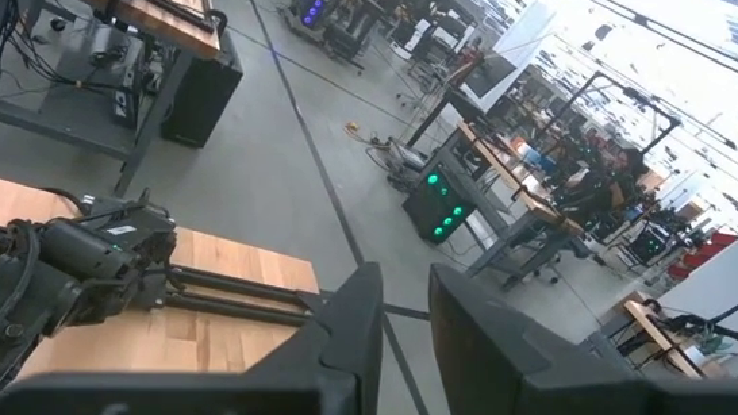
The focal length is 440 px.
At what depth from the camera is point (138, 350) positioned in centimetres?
60.4

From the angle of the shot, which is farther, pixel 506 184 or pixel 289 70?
pixel 289 70

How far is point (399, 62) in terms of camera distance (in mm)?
5771

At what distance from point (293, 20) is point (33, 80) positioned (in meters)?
4.38

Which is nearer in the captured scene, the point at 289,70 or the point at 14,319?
the point at 14,319

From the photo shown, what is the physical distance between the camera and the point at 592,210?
3678mm

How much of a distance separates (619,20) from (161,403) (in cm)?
573.7

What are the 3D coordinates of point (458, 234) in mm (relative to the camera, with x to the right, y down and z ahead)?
(898, 271, 4424)

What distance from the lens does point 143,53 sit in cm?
246.5

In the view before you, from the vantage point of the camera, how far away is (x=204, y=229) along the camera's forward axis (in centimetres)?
229.2

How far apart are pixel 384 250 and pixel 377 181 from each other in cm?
113.1

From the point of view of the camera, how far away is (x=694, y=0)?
430.7cm

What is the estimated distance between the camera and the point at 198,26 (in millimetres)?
1781

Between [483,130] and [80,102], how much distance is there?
2.96 metres

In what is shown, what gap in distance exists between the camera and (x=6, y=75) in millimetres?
1749

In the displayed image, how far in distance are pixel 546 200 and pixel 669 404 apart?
370.0 cm

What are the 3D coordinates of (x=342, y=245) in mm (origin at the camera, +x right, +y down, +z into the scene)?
(-184, 262, 3028)

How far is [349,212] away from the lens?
3.45 m

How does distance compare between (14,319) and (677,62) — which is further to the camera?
(677,62)

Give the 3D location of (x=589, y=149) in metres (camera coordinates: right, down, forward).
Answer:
(2.068, -0.544, 4.153)

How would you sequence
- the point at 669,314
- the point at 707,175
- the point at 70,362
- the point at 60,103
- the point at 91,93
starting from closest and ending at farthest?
the point at 70,362, the point at 60,103, the point at 91,93, the point at 669,314, the point at 707,175

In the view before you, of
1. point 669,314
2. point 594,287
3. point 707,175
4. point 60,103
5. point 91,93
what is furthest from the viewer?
point 594,287

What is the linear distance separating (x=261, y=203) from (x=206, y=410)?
2.85 metres
